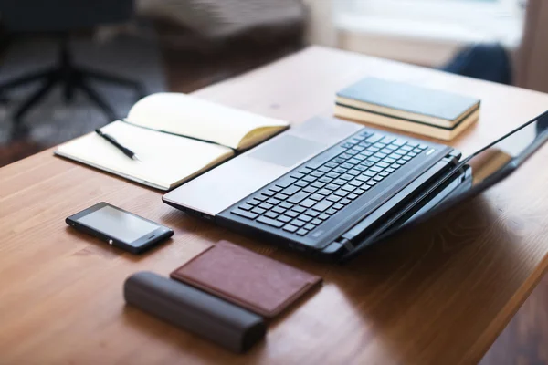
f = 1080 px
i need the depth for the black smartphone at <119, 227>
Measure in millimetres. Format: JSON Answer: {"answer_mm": 1238}
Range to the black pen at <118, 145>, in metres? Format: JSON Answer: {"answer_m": 1.424}
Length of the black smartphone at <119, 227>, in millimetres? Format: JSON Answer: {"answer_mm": 117}
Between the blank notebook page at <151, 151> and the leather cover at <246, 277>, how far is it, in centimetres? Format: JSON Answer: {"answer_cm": 33.7}
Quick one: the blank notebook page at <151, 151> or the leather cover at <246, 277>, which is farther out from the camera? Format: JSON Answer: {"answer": "blank notebook page"}
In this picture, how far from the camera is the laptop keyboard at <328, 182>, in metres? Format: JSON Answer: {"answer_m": 1.304}
